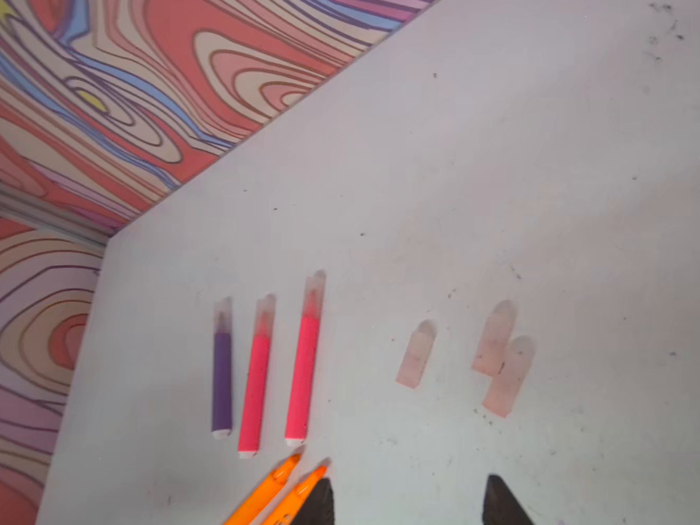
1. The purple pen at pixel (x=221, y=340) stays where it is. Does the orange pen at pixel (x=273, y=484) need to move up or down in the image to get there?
up
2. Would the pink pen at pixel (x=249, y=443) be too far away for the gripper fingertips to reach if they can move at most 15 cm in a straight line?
yes
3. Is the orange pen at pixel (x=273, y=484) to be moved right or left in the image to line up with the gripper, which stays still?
right
